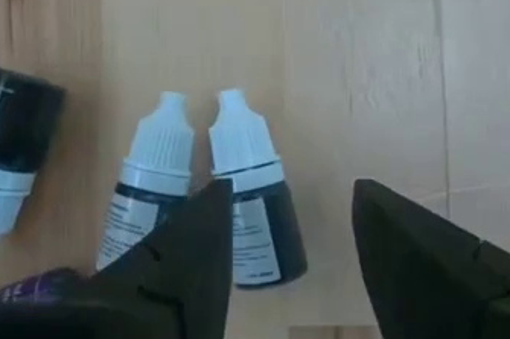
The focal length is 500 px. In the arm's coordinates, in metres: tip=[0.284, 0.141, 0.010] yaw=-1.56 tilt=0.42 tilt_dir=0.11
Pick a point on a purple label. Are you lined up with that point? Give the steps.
Purple label: pixel (31, 286)
Where the gripper would land: (292, 191)
Gap right in the picture ≈ -0.067 m
Gap up in the picture ≈ -0.026 m
Picture right, in the arm's axes = (cos(yaw), sin(yaw)) = (cos(-1.56), sin(-1.56)) = (0.011, -1.000)
Picture up, in the arm's axes = (-sin(yaw), cos(yaw)) = (1.000, 0.011)
Move = gap right * picture right + gap up * picture up = -0.067 * (0.011, -1.000) + (-0.026) * (1.000, 0.011) = (-0.027, 0.067) m
Goal = tip + move = (0.284, 0.141) + (-0.027, 0.067) = (0.257, 0.208) m
Length of the move = sqrt((-0.027)^2 + 0.067^2) = 0.072 m
Lined up (within 0.02 m)? 0.072 >= 0.02, so no
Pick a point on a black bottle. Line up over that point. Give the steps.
Black bottle: pixel (3, 158)
Where the gripper would land: (292, 191)
Gap right in the picture ≈ -0.070 m
Gap up in the picture ≈ 0.007 m
Picture right, in the arm's axes = (cos(yaw), sin(yaw)) = (cos(-1.56), sin(-1.56)) = (0.011, -1.000)
Picture up, in the arm's axes = (-sin(yaw), cos(yaw)) = (1.000, 0.011)
Move = gap right * picture right + gap up * picture up = -0.070 * (0.011, -1.000) + 0.007 * (1.000, 0.011) = (0.006, 0.070) m
Goal = tip + move = (0.284, 0.141) + (0.006, 0.070) = (0.290, 0.211) m
Length of the move = sqrt(0.006^2 + 0.070^2) = 0.070 m
Lined up to begin with (within 0.02 m)? 0.070 >= 0.02, so no
